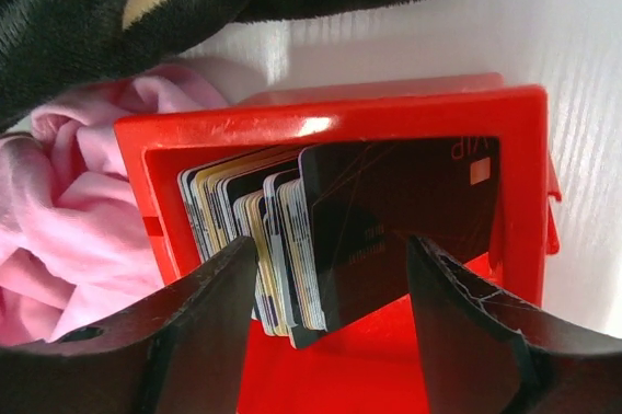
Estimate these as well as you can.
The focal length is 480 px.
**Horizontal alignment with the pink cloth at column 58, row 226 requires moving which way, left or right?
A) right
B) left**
B) left

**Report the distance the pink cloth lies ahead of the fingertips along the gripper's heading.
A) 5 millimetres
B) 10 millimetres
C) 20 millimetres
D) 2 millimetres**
C) 20 millimetres

